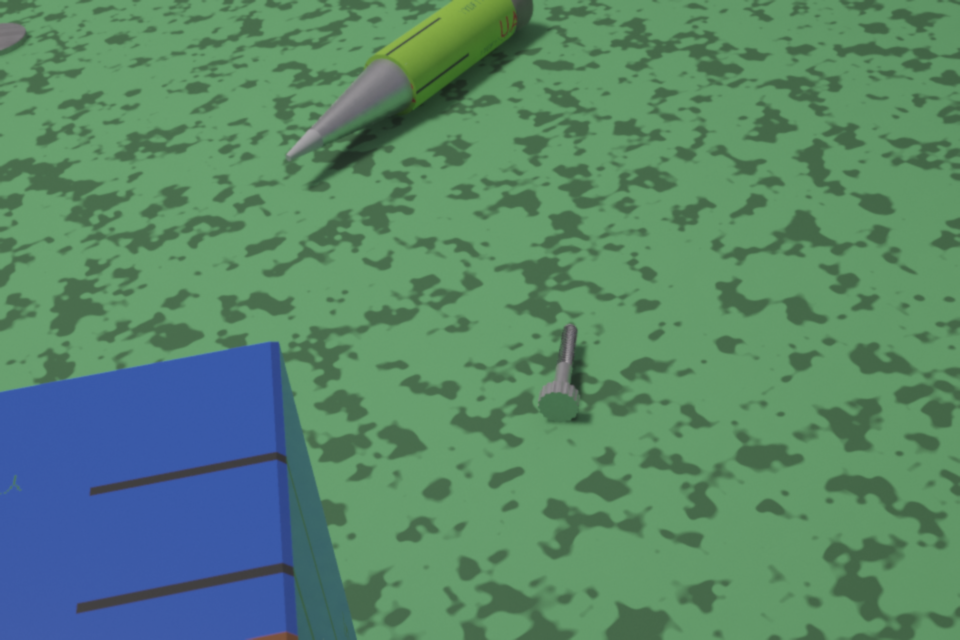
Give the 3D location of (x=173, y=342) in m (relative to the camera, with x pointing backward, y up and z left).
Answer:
(-0.253, -0.005, 0.061)

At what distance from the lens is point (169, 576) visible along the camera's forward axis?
0.356ft

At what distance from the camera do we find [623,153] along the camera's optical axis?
0.292 metres

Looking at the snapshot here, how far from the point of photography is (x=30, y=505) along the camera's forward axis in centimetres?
11.7

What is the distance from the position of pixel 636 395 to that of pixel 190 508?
0.123 m

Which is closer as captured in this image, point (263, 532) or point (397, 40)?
point (263, 532)

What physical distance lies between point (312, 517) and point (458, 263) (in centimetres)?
13.4

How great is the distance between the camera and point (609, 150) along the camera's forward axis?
0.293 m

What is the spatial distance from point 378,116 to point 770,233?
10.1 centimetres

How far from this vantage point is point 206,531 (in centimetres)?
11.2

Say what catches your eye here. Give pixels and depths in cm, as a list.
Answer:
- bolt [561,392]: 21.8 cm

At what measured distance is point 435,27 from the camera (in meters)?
0.318

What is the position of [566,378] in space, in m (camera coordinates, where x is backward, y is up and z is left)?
(-0.224, -0.010, -0.015)

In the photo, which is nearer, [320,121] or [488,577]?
[488,577]

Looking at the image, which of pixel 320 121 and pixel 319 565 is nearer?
pixel 319 565

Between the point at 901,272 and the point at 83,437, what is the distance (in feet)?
0.566

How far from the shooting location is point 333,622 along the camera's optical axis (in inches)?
5.36

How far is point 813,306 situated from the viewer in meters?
0.240
